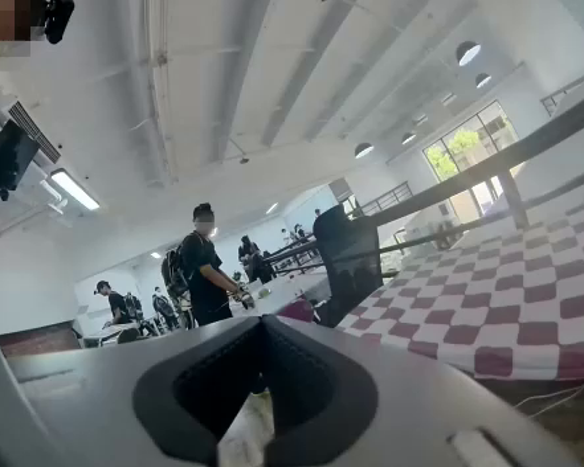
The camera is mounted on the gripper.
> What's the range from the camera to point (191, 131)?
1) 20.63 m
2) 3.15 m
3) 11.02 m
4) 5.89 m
2)
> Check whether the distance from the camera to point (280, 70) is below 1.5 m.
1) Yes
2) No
2)
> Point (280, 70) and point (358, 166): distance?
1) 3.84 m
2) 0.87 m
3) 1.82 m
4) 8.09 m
1)
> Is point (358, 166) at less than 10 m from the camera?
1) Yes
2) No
1)
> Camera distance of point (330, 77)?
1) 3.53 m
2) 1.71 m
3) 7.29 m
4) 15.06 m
1)
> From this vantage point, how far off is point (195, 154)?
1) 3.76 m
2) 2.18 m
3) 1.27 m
1)
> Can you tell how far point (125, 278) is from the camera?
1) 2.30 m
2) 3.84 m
2)
